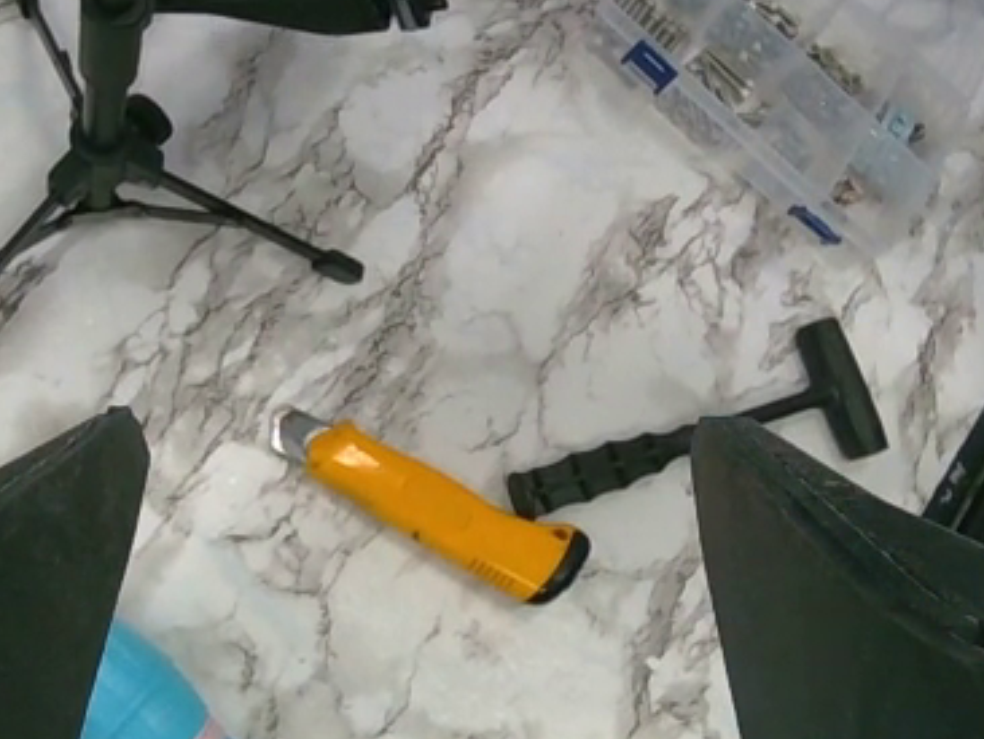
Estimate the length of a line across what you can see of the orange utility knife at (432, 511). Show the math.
Physical span ≈ 13.9 cm
Opposite edges: (271, 436), (573, 577)
Apparent span = sqrt((573 - 271)^2 + (577 - 436)^2) = 333 px
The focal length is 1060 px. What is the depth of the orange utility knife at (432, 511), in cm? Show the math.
Distance = focal length * physical span / apparent span = 1060 * 13.9 / 333 = 44.2 cm
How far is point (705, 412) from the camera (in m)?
0.52
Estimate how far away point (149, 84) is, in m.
0.47
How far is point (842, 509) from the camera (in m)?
0.11
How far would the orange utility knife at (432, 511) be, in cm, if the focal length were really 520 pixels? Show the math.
Distance = focal length * physical span / apparent span = 520 * 13.9 / 333 = 21.7 cm
